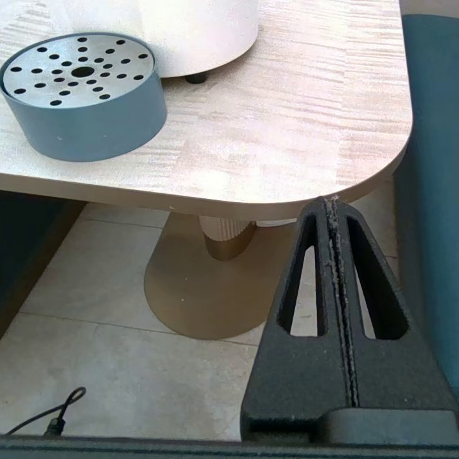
Check whether the round blue drip tray measures more than 5 centimeters from side to side. True or false?

true

